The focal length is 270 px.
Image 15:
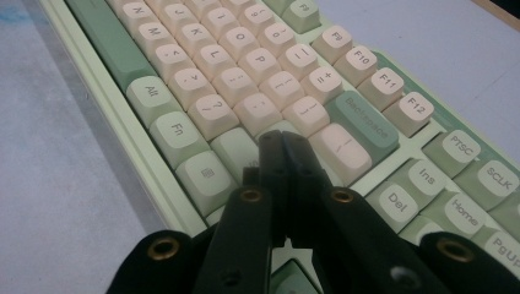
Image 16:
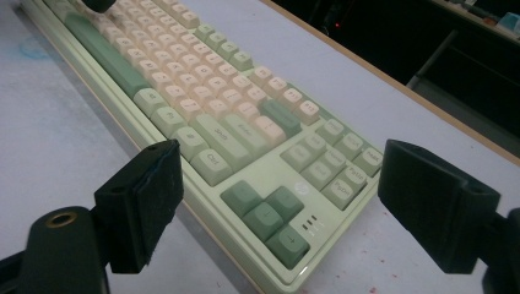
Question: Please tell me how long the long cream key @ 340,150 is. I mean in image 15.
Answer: 2.5 centimetres

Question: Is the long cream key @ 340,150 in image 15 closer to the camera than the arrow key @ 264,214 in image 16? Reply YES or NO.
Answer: YES

